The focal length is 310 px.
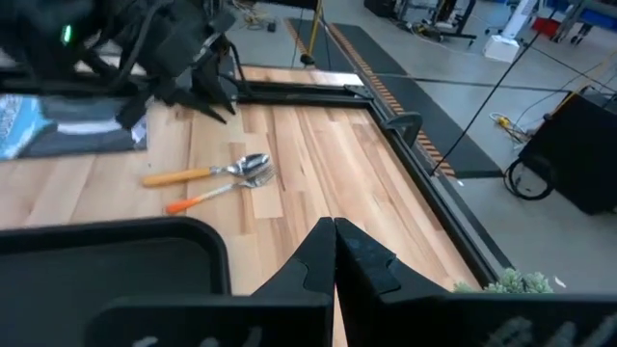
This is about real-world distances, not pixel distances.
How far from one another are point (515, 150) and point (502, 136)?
0.188 metres

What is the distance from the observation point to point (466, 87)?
3163 millimetres

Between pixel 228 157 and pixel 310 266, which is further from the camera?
pixel 228 157

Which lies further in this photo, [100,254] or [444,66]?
[444,66]

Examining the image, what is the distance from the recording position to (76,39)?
0.893 ft

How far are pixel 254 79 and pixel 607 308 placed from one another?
0.743 meters

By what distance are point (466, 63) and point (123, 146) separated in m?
4.090

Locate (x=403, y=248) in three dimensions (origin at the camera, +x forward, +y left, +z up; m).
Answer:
(0.450, -0.141, -0.105)

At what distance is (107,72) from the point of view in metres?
0.554

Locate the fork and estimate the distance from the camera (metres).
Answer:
(214, 193), 0.461 metres

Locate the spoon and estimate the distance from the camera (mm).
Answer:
(208, 171), 486 mm

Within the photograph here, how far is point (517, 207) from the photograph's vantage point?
1881mm

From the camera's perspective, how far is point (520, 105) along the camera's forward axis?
3.046 meters

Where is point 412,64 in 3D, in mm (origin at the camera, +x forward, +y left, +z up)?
(3348, -1142, 1200)

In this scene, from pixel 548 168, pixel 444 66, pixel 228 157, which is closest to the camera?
pixel 228 157

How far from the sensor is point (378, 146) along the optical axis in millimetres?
632

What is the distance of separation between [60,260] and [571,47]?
247.07 inches

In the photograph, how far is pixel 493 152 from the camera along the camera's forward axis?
7.563 feet

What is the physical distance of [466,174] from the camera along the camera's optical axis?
2.038 meters
